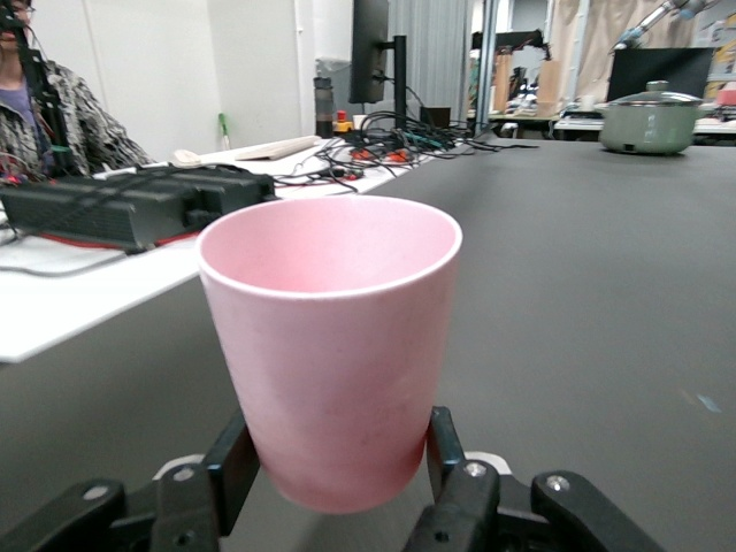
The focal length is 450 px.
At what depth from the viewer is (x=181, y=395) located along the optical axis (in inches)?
10.83

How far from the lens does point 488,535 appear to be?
93 mm

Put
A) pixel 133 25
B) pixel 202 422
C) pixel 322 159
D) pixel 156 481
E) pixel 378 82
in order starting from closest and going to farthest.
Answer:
pixel 156 481, pixel 202 422, pixel 322 159, pixel 378 82, pixel 133 25

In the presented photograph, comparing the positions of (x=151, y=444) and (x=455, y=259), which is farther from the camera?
(x=151, y=444)

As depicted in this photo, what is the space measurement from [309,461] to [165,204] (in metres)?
0.521

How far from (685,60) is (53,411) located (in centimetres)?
342.3

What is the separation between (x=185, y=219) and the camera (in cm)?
58.9

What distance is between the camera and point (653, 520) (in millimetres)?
192

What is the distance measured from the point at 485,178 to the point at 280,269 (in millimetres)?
849

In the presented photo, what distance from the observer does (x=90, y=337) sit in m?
0.342

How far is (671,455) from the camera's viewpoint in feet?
0.739

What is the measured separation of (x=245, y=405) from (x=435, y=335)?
55 mm

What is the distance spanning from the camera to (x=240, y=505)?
0.136 m

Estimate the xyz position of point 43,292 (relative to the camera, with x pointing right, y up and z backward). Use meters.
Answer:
(-0.323, -0.012, -0.434)

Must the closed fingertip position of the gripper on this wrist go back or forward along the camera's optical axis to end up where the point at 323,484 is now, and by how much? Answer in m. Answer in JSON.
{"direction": "back", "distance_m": 0.039}

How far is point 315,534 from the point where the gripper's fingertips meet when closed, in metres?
0.052

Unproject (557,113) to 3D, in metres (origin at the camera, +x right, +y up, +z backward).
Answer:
(1.203, 1.088, -2.874)

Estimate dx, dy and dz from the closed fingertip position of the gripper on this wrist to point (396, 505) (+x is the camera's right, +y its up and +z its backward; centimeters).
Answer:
(2.1, -3.9, -3.5)

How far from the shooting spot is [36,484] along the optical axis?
0.697ft

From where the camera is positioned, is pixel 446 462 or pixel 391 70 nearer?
pixel 446 462

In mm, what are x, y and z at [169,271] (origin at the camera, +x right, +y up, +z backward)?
(-218, 10, -479)

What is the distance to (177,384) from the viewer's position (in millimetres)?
284

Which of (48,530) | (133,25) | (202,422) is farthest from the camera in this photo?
(133,25)

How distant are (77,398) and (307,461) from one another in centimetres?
22.6

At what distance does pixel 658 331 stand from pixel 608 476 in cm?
17.5

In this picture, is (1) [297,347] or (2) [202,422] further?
(2) [202,422]

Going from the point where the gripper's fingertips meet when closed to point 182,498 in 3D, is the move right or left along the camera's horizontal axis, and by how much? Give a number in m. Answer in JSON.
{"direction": "left", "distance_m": 0.034}
